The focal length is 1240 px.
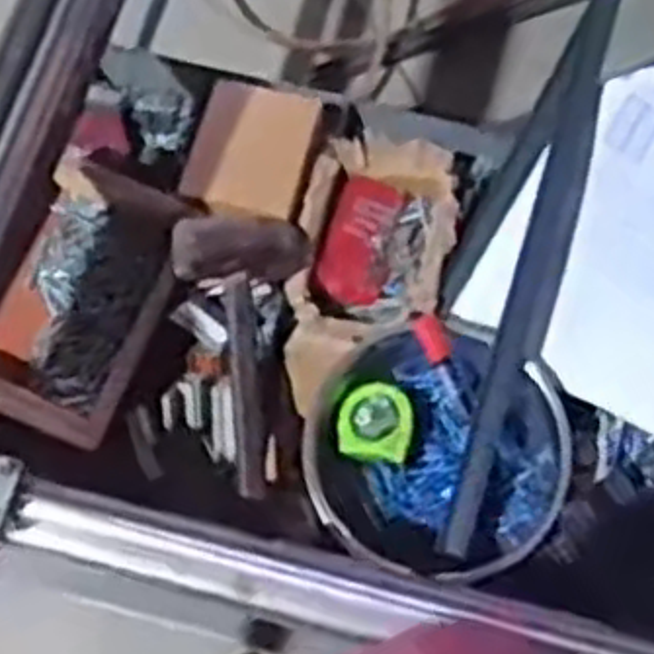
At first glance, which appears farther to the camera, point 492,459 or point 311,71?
point 311,71

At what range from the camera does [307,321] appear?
3.520ft

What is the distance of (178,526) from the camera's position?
0.92m

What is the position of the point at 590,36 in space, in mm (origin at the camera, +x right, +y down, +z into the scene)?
(241, -266, 1110)

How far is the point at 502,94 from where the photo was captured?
1.93 meters

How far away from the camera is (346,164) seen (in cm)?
115.7

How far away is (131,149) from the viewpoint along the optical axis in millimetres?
1210

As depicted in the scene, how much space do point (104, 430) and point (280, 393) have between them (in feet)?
0.50

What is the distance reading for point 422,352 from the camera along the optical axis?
3.509 feet

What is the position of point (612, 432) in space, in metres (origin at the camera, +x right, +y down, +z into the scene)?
(0.252, 0.093, 1.088)

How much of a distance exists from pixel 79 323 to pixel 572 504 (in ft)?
1.50

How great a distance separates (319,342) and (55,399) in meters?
0.23

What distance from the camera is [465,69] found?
6.409 ft

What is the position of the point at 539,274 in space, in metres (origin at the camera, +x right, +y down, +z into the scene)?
(0.186, -0.046, 1.070)

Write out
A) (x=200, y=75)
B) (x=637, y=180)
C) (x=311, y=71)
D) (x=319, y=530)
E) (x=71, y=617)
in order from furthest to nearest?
(x=311, y=71) > (x=71, y=617) > (x=200, y=75) > (x=637, y=180) > (x=319, y=530)

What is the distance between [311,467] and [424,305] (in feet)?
0.61

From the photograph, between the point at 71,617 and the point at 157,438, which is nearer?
the point at 157,438

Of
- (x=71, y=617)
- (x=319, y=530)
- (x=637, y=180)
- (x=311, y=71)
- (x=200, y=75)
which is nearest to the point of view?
(x=319, y=530)

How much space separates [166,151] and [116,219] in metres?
0.13

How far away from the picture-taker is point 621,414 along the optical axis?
1119 millimetres

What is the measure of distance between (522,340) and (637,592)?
0.23m

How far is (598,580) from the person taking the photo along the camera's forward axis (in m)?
1.03

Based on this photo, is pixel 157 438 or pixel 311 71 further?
pixel 311 71
